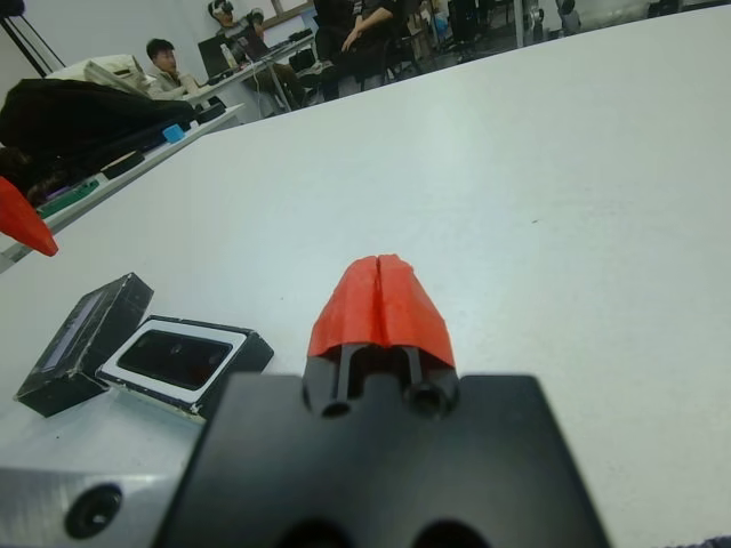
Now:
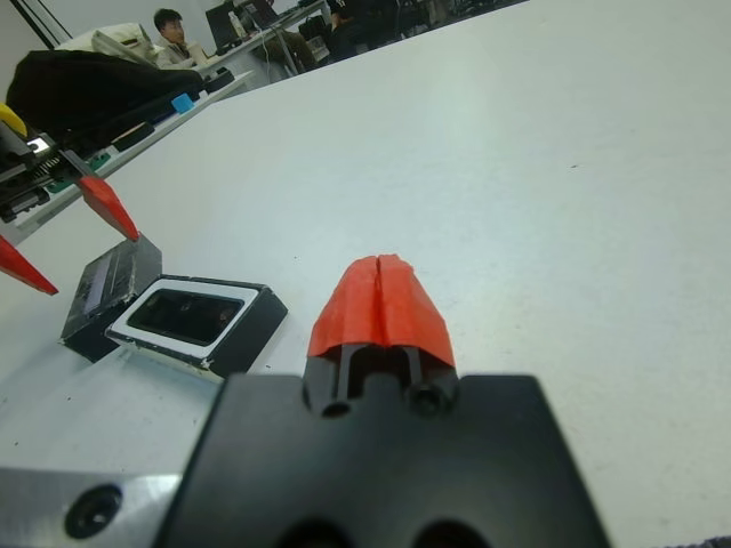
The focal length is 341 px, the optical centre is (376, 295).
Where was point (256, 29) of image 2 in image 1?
[247, 60]
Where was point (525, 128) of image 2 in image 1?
[495, 180]
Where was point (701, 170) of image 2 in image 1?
[645, 229]
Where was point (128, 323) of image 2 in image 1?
[118, 364]
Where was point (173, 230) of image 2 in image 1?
[162, 265]
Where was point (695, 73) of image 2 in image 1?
[646, 133]
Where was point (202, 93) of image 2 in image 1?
[193, 123]
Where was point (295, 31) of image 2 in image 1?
[285, 63]
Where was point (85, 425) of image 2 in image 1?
[73, 466]
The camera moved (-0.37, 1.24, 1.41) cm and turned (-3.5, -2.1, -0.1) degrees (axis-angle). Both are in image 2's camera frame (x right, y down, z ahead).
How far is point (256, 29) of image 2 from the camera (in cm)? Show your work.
Match in image 1: (247, 60)
Lens distortion: small
Without the rotation = (247, 60) rotated by (3.5, 2.1, 0.1) degrees = (256, 31)
Parallax in y = 31 - 29 = 2 px, too small to triangulate
Depth by eye ≈ 222.5 cm
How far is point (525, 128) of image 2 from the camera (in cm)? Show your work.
Match in image 1: (495, 180)
Lens distortion: small
Without the rotation = (495, 180) rotated by (3.5, 2.1, 0.1) degrees = (512, 155)
Parallax in y = 155 - 128 = 27 px
Pixels from centre = 155 - 295 = -140 px
Depth = (focal length × move down - pixels from centre × move ahead) / parallax = (341 × 1.24 - (-140) × 1.41) / 27 = (422.84 - (-197.4)) / 27 = 620.24 / 27 = 23.0 cm
